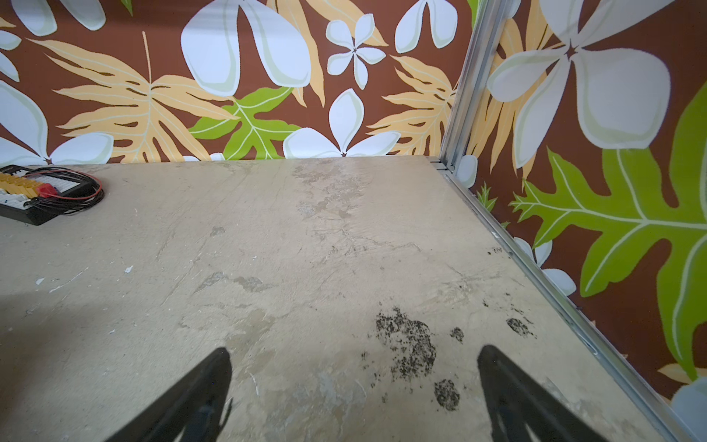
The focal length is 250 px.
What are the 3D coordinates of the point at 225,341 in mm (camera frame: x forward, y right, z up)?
(201, -102, -91)

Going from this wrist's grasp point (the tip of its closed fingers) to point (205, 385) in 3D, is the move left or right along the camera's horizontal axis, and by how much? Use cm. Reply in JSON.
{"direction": "left", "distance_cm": 4.7}

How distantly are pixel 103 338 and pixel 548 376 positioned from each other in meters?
0.35

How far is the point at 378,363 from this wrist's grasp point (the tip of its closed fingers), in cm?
11.5

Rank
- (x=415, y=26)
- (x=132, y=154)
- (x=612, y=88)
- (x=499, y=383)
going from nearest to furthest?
(x=499, y=383), (x=612, y=88), (x=415, y=26), (x=132, y=154)

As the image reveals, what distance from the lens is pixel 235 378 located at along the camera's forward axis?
0.18 meters

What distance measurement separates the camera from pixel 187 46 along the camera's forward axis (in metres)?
0.36

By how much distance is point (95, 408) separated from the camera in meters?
0.16

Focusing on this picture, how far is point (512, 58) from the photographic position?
1.235ft

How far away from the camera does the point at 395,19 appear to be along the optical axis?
38.7cm

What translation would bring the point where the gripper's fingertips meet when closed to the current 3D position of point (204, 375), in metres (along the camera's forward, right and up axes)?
(-0.016, -0.048, 0.005)

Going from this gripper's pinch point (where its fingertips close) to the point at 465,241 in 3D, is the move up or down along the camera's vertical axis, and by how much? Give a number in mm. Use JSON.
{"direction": "up", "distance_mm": 26}

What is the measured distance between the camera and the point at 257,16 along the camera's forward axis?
1.174 feet

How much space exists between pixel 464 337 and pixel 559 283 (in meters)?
0.21

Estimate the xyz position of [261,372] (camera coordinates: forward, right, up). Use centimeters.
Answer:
(18.5, -6.8, -10.6)

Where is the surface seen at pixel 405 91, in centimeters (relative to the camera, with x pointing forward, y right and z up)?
(45.1, 9.7, 21.9)

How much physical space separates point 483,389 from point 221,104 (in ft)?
1.58

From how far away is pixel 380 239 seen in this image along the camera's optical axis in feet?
0.99

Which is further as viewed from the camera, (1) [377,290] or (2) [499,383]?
(1) [377,290]

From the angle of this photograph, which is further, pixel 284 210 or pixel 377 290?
pixel 284 210

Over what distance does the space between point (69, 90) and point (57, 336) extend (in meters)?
0.37

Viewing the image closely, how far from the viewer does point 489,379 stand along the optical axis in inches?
3.25

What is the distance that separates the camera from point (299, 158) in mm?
489

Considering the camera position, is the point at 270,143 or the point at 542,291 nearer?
the point at 542,291

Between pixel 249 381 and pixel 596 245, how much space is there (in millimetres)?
369

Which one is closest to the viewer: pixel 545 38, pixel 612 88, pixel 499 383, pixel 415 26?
pixel 499 383

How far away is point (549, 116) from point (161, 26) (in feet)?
1.77
